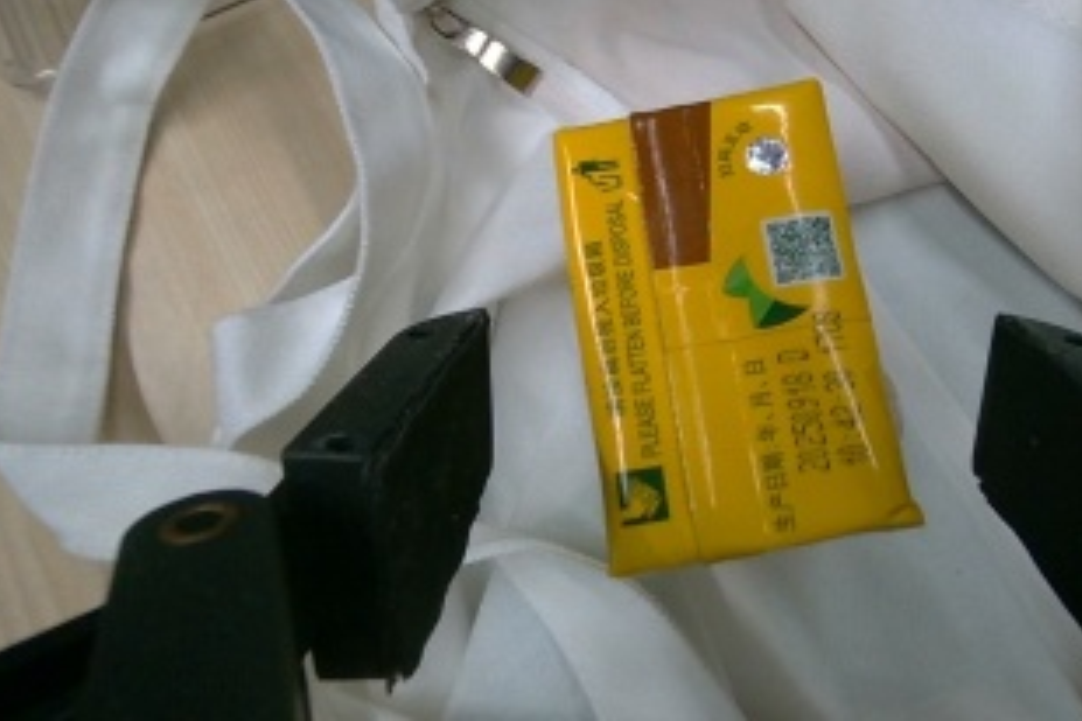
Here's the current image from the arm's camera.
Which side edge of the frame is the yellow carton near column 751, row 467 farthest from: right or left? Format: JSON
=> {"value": "left"}
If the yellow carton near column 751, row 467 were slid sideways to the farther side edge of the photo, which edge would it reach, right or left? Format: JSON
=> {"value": "left"}
